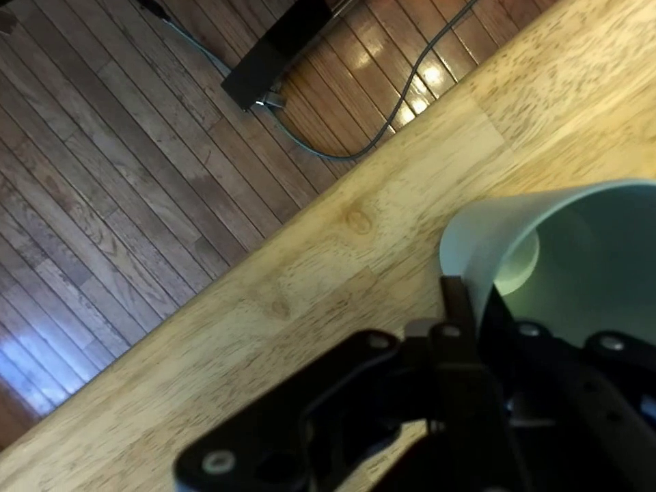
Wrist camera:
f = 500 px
### For this image, determine the depth of the surface at (25, 53). Round it. Reply in plain English.
Around 4 ft.

### Can you see whether the surface at (217, 204) or the surface at (596, 262) is farther from the camera? Reply in plain English.
The surface at (217, 204) lies farther out.

### Distance, the surface at (156, 424) to the surface at (146, 204)? Round it. Reply in plain English.
It's about 3 ft.

### Compare the surface at (156, 424) with the surface at (146, 204): which one is closer to the camera? Reply in plain English.
Looks like the surface at (156, 424).

### How far does the surface at (390, 38) lie from the point of view of this shot? Round it. Reply in plain English.
About 4 ft from the camera.

